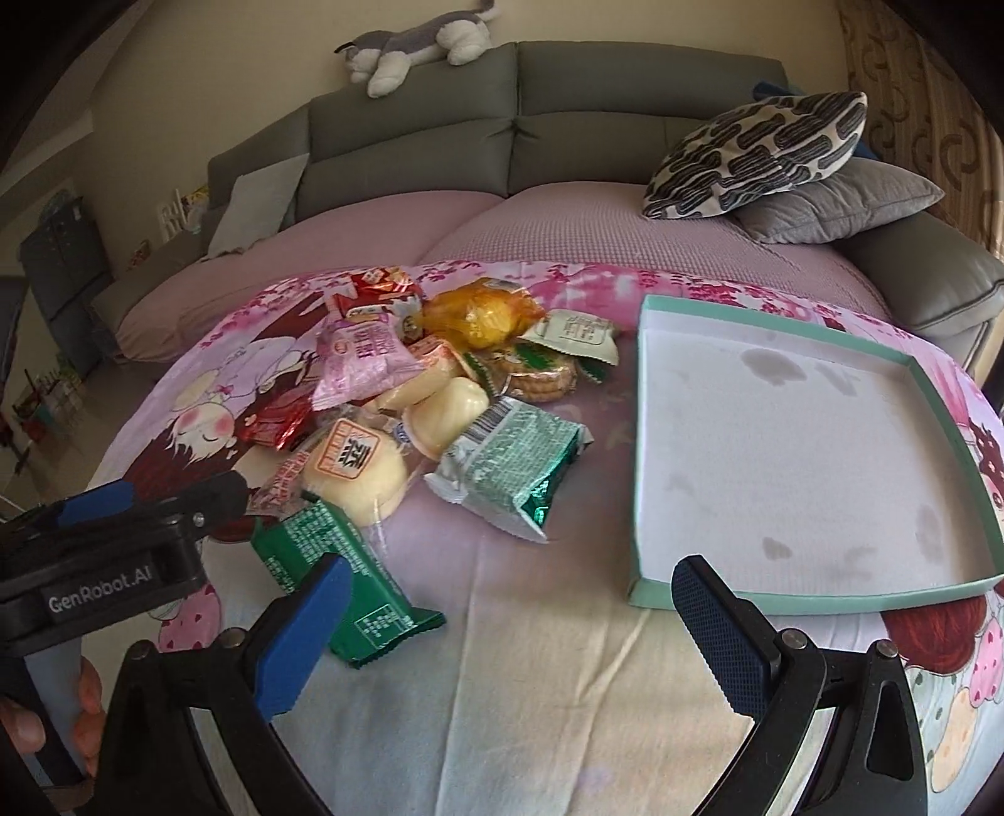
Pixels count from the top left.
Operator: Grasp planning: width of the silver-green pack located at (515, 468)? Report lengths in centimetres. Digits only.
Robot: 5.5
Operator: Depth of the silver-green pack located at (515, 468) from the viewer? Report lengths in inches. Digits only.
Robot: 7.1
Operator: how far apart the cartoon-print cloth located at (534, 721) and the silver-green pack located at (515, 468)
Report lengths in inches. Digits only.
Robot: 4.5
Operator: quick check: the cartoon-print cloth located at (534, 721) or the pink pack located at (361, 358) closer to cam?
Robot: cartoon-print cloth
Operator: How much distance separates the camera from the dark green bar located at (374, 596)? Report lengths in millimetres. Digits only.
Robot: 140
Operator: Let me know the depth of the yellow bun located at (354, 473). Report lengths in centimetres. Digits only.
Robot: 17.5
